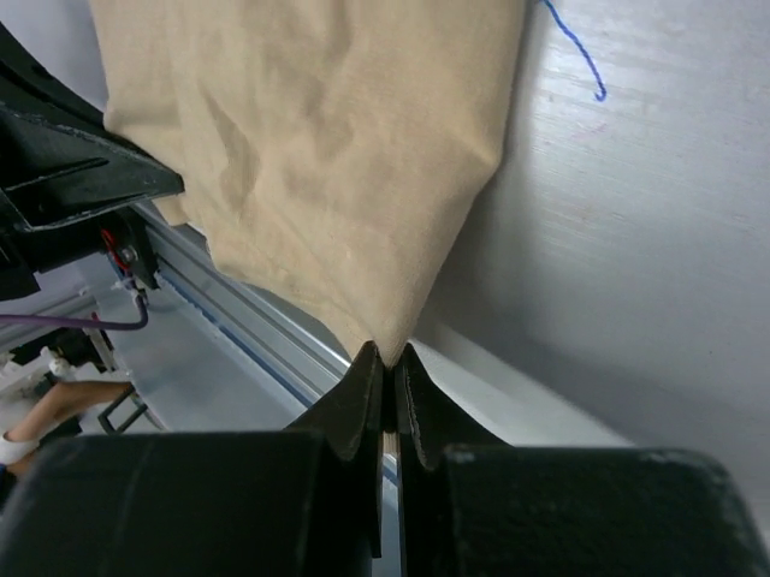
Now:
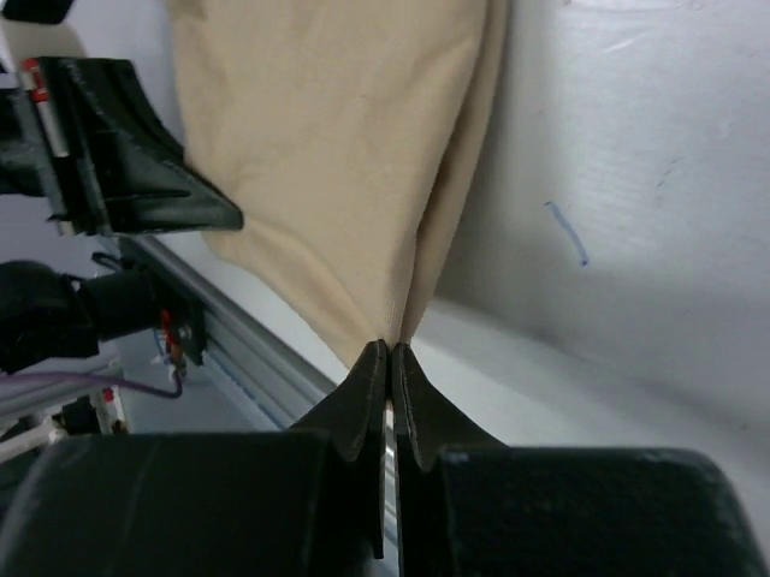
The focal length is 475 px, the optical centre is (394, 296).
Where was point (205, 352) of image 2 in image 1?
[157, 274]
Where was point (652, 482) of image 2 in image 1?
on the gripper
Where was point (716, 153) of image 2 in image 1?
out of view
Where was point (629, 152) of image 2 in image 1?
out of view
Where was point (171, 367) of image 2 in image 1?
[133, 292]
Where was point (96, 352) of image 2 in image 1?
[37, 290]
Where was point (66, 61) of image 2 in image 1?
out of view
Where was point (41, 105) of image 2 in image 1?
out of view
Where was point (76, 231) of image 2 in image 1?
out of view
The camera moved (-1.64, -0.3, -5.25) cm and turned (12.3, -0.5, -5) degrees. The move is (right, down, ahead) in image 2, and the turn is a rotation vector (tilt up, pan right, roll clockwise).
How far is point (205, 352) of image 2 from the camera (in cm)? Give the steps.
In image 1: (157, 274)
Lens distortion: small
Without the rotation = (157, 274) rotated by (-12.3, 0.5, 5) degrees = (159, 356)
Disparity in x = 159 - 205 = -46 px
Pixels from centre = 159 - 394 = -235 px
Depth = (focal length × move right - pixels from centre × move ahead) / disparity = (475 × (-1.64) - (-235) × (-5.25)) / (-46) = (-779 - 1233.75) / (-46) = -2012.75 / (-46) = 43.8 cm
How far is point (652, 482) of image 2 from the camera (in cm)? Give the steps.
In image 1: it moves with the camera, so can't triangulate
Depth ≈ 3.2 cm
